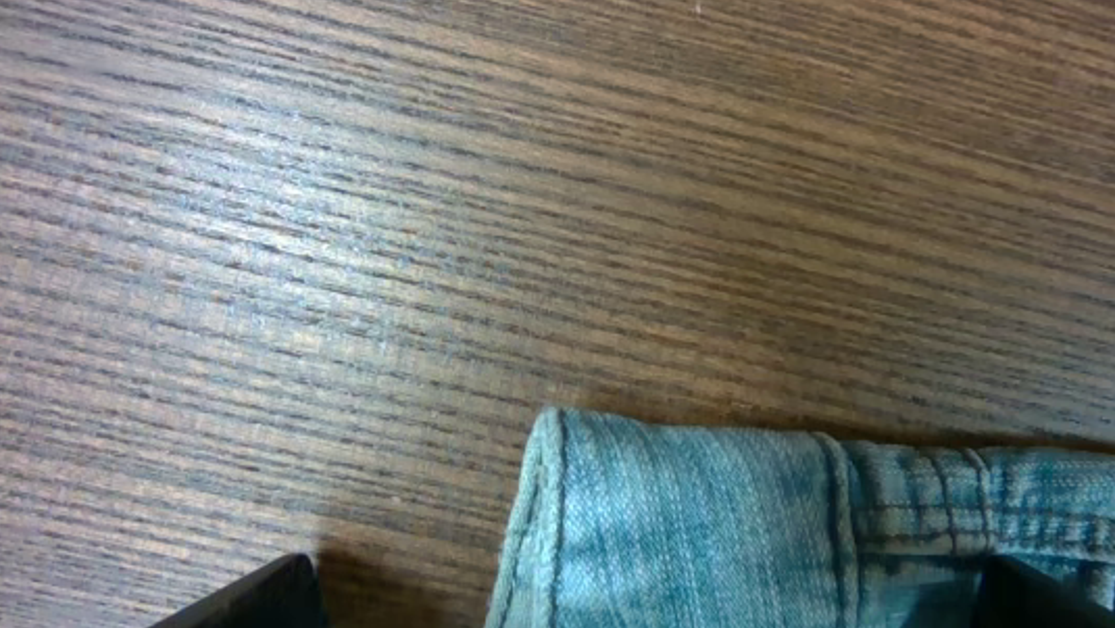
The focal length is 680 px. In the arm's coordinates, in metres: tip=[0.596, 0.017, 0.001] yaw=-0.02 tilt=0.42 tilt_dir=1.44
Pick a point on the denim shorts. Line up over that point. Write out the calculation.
Denim shorts: at (742, 564)
Going straight down, the gripper lands at: (646, 589)
Error right in the image: about 0.013 m
Error up in the image: about 0.004 m
Image right, in the arm's axes = (cos(yaw), sin(yaw)) = (cos(-0.02), sin(-0.02)) = (1.000, -0.020)
Image up, in the arm's axes = (-sin(yaw), cos(yaw)) = (0.020, 1.000)
Move = error right * image right + error up * image up = 0.013 * (1.000, -0.020) + 0.004 * (0.020, 1.000) = (0.013, 0.004) m
Goal = tip + move = (0.596, 0.017) + (0.013, 0.004) = (0.609, 0.021) m
Distance to move = sqrt(0.013^2 + 0.004^2) = 0.014 m
Lined up before the move (within 0.02 m)? 0.014 < 0.02, so yes
